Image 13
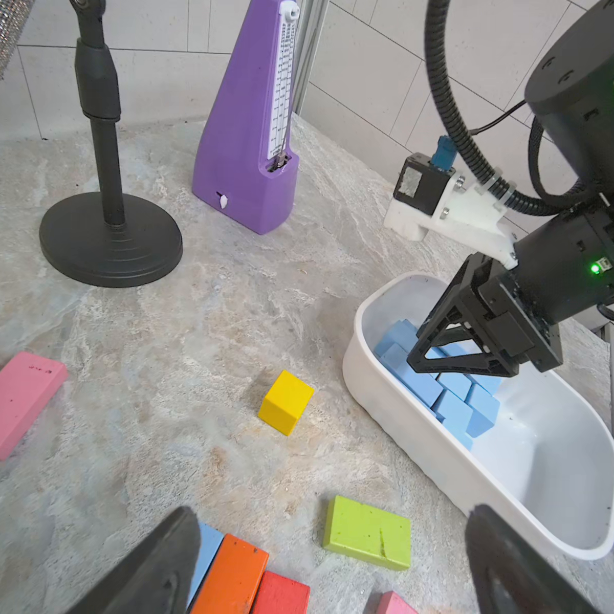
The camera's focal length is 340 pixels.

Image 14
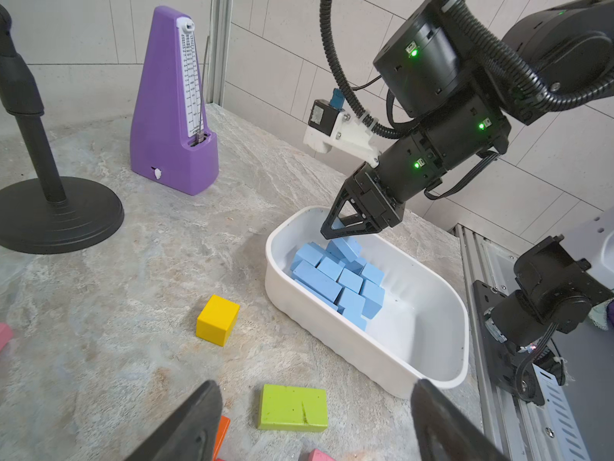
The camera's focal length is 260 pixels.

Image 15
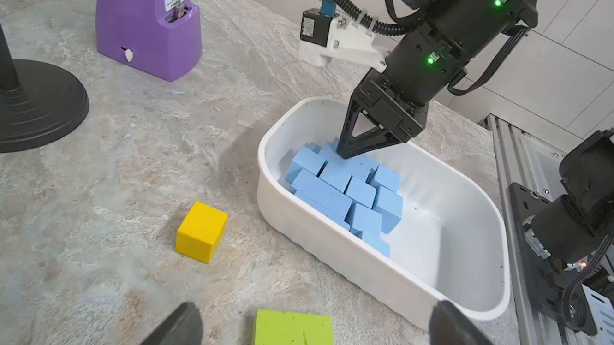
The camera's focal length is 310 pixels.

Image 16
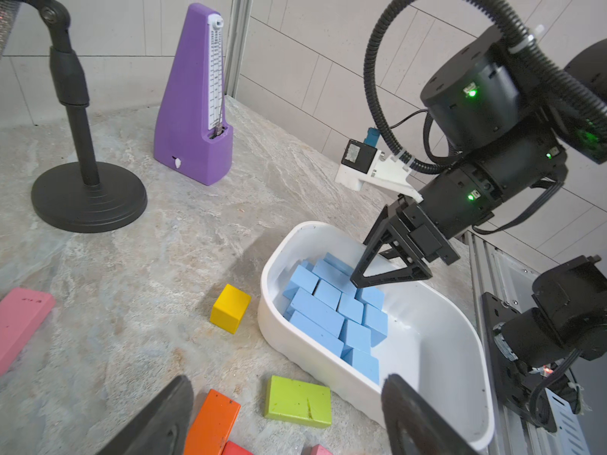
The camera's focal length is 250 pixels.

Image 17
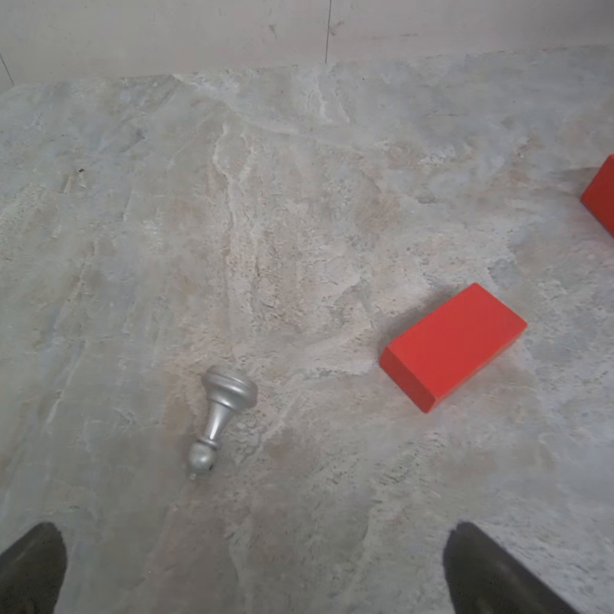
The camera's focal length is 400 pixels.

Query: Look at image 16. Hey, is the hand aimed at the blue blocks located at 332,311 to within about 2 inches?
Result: no
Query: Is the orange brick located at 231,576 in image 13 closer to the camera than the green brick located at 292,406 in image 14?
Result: yes
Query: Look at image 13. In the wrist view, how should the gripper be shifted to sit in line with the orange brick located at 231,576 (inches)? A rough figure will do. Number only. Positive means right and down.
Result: -2, +5
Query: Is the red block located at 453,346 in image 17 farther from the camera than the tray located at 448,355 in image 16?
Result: no
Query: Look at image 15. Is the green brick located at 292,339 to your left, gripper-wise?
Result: yes
